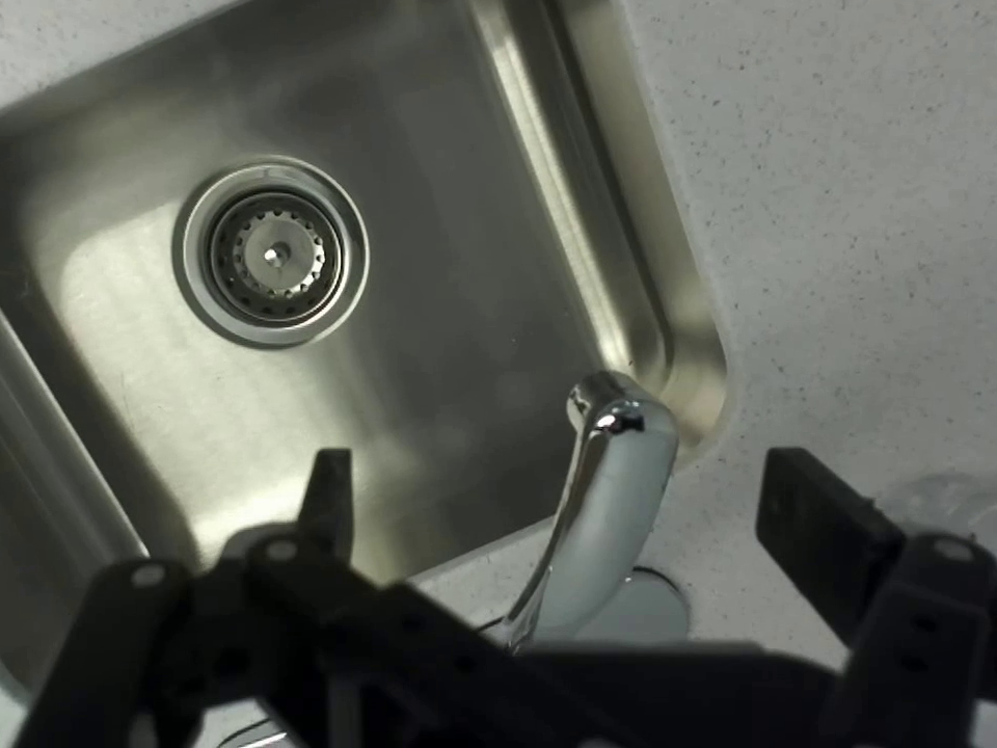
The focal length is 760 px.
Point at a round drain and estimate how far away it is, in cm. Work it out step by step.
Pixel: (271, 237)
Opposite edges: (177, 275), (364, 235)
Apparent size = √((364 - 177)² + (275 - 235)²) = 191 px
Physical size ≈ 12.1 cm
Depth = focal length × physical size / apparent size = 760 × 12.1 / 191 = 48.1 cm
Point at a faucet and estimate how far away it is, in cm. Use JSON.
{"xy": [590, 598], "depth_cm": 26.5}
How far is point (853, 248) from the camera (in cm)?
34.6
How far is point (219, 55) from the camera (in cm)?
44.0
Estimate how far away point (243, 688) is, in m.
0.116
